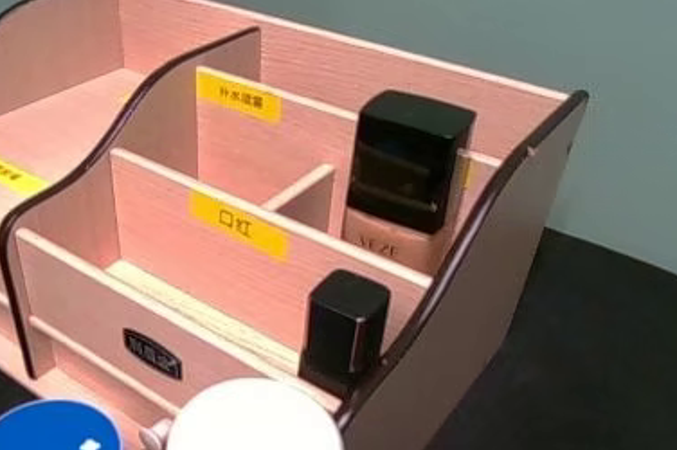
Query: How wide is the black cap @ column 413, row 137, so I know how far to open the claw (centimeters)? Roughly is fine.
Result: 4 cm
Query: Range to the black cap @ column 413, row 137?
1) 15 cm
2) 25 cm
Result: 2
